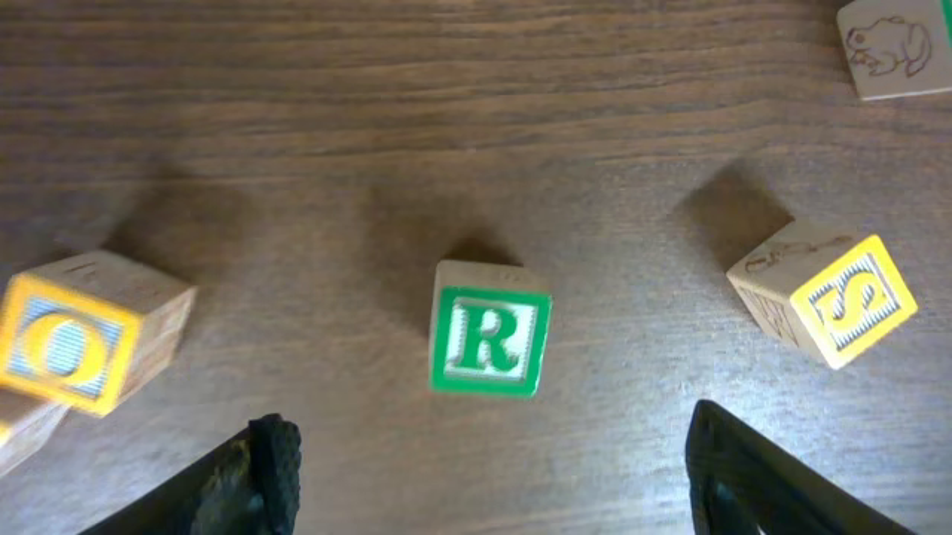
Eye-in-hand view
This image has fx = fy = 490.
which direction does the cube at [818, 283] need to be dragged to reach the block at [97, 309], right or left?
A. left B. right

A

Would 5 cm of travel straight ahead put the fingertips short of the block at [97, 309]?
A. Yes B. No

B

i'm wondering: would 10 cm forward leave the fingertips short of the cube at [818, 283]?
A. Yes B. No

B

